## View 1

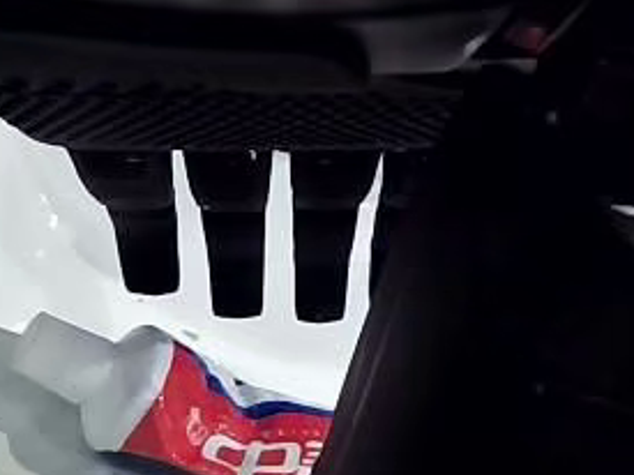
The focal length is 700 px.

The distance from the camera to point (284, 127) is 8 cm.
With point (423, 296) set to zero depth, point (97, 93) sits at 2 cm.
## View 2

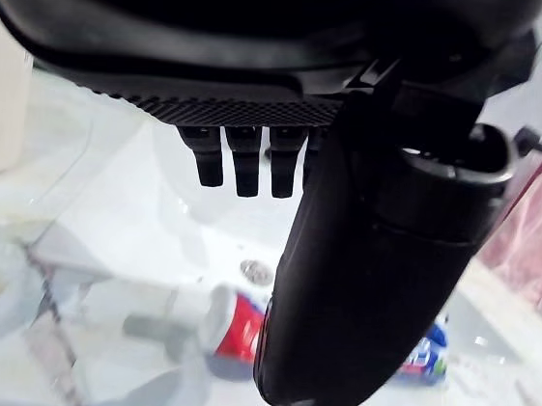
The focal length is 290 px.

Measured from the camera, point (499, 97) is 55 cm away.
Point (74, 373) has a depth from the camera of 12 cm.
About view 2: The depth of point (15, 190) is 20 cm.
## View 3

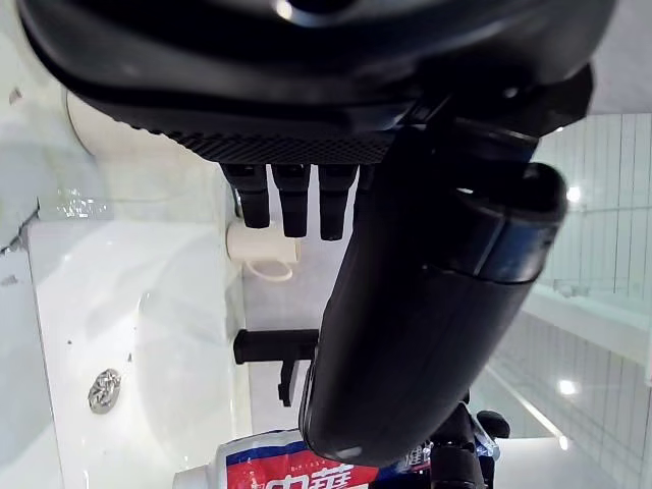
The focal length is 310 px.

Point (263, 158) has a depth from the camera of 8 cm.
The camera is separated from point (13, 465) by 17 cm.
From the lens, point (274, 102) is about 5 cm away.
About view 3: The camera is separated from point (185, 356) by 48 cm.
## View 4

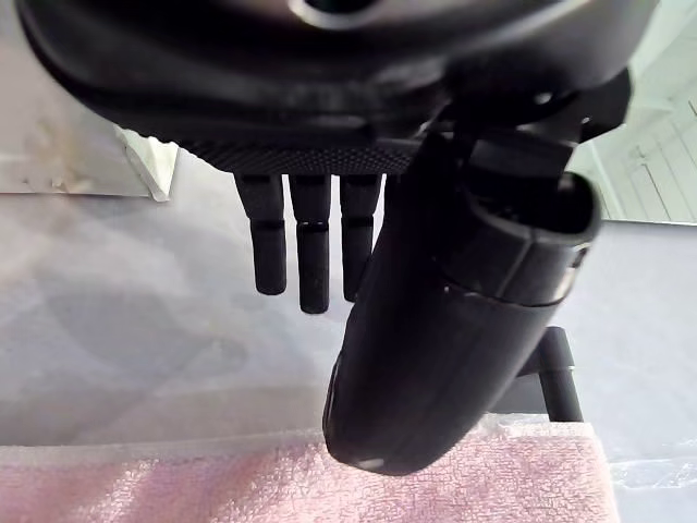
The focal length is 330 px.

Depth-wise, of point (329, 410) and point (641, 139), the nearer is point (329, 410).
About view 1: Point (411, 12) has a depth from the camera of 5 cm.
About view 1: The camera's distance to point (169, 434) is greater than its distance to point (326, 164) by 3 cm.
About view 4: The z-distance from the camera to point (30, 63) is 13 cm.
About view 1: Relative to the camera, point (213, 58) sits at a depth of 6 cm.
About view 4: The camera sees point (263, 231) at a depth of 13 cm.
